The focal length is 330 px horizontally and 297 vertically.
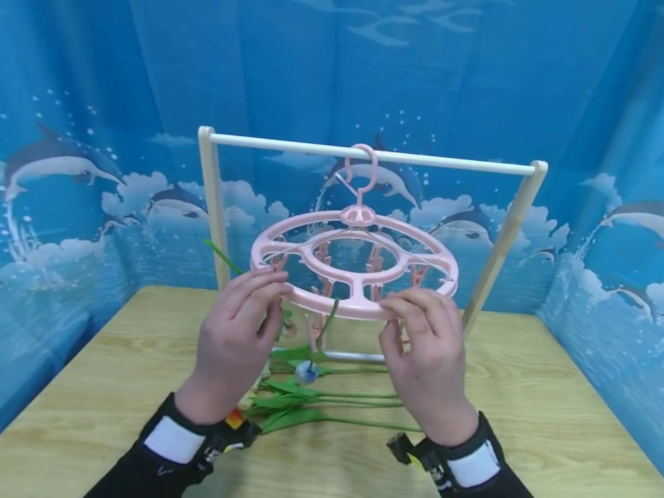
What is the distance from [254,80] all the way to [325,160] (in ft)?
0.59

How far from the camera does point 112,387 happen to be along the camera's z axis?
57.2cm

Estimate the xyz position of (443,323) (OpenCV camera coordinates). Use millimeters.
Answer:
(113, 83, 327)

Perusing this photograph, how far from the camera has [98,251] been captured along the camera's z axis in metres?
0.65

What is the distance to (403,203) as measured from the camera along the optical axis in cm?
64.1

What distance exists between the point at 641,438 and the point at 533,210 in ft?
1.61

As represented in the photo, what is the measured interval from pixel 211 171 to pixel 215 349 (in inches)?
9.92

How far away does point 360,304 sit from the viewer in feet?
1.21

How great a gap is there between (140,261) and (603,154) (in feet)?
3.17

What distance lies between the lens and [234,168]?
61.3cm

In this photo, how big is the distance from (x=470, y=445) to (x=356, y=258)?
0.46 meters

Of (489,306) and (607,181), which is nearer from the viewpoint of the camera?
(607,181)

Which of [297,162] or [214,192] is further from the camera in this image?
[297,162]

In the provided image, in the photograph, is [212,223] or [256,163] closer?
[212,223]

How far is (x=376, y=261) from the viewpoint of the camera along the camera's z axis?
577 mm

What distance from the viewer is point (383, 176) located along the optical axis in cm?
60.6

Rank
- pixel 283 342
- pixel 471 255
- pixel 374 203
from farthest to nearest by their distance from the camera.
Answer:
pixel 471 255 > pixel 374 203 > pixel 283 342

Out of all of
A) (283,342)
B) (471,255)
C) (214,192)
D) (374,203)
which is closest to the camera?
(214,192)

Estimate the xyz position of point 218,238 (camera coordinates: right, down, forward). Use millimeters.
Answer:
(-168, -16, 494)

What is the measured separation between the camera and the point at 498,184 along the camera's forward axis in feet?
1.96

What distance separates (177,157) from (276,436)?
0.54 m

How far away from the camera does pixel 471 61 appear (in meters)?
0.48

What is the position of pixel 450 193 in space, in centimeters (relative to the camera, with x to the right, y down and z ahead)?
(22.5, -11.6, 61.5)
